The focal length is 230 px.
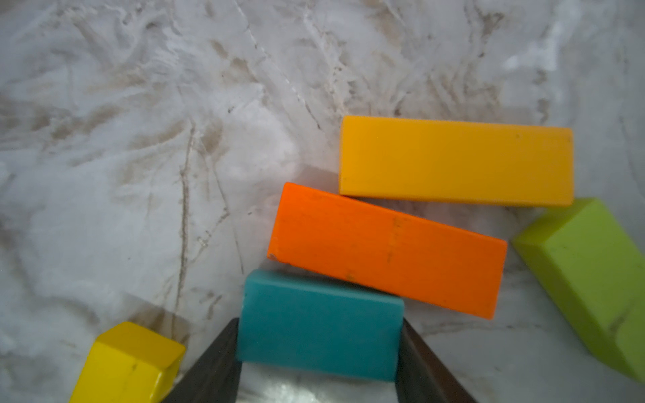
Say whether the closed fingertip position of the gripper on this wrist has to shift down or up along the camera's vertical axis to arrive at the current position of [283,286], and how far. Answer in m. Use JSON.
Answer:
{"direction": "up", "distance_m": 0.021}

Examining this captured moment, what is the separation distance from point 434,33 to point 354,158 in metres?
0.072

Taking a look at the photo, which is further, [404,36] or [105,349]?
[404,36]

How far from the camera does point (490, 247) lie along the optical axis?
8.5 cm

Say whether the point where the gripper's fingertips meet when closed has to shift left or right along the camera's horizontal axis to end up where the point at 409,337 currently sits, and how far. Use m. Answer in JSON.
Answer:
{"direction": "right", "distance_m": 0.032}

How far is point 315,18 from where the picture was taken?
10.5 cm

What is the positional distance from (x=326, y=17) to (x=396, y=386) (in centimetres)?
14.9

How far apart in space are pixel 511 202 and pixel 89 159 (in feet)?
0.589

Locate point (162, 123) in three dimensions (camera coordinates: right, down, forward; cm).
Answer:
(-7.0, -3.3, 10.3)

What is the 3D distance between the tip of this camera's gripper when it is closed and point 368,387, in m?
0.032

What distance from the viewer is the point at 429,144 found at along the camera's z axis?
89 mm

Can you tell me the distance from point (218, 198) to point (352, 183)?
59mm

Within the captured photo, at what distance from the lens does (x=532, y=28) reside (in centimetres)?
10.5

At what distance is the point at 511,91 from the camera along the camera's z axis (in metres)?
0.103

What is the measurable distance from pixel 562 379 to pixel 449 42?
0.146 m

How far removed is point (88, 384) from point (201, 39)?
0.451 ft

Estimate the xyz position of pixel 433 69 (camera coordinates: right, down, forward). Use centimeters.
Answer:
(5.3, -5.6, 10.4)

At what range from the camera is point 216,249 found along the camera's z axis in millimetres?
100

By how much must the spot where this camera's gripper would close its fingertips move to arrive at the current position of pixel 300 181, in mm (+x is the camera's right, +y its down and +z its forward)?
(-8, -59, 6)

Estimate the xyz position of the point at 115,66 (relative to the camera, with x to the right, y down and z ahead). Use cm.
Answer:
(-9.3, -5.7, 10.4)

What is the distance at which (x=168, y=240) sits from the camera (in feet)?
0.327

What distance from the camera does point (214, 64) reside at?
0.104 m

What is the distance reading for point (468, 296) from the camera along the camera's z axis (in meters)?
0.084
